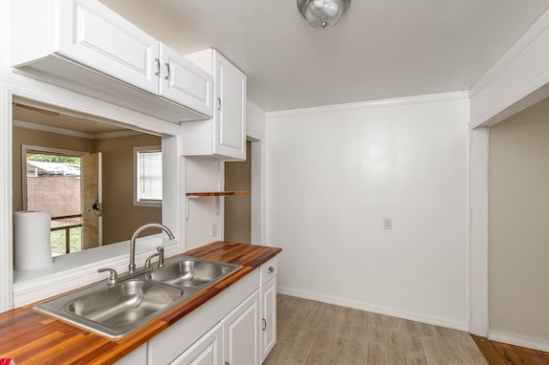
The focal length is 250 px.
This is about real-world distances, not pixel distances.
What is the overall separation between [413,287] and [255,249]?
177 cm

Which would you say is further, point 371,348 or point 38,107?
point 371,348

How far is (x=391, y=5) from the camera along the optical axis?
4.28 feet

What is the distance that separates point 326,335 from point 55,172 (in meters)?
4.60

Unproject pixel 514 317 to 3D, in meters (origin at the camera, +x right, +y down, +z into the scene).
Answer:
(2.15, 1.22, 2.15)

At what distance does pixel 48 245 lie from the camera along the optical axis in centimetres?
128

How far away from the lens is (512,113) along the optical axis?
1.82m

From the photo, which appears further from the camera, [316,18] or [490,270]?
[490,270]

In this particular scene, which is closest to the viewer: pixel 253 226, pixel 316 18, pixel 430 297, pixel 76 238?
pixel 316 18

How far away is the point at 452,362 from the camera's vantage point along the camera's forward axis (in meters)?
1.90

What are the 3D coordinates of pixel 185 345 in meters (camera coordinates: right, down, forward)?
(-0.40, 0.72, 1.09)

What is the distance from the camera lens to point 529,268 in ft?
6.92

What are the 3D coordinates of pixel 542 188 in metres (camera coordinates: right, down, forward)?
(2.32, 0.06, 2.09)

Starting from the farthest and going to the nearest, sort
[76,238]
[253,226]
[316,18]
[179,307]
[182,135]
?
[76,238]
[253,226]
[182,135]
[316,18]
[179,307]

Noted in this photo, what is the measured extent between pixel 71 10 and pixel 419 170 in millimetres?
2810

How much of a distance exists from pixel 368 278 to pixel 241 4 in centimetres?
273

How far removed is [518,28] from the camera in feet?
4.80

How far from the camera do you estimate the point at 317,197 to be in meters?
2.99

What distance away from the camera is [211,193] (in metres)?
1.92

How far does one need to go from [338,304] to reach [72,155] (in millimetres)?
4626

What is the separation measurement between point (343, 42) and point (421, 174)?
1.62m

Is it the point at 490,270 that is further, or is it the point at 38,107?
the point at 490,270

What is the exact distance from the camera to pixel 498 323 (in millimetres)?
2195
